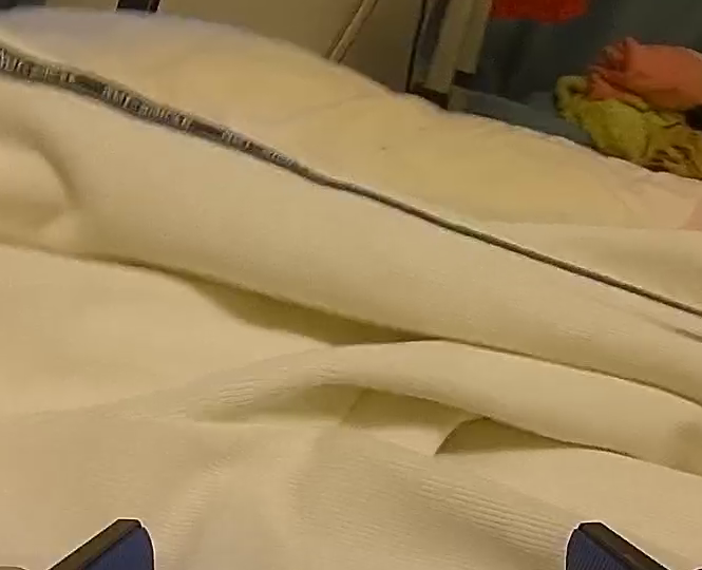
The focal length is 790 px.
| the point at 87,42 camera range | 0.450m |
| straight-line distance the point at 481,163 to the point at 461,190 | 0.042m |
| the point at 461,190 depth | 0.399m |
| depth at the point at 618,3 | 1.428m |
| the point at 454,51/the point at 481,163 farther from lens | the point at 454,51 |
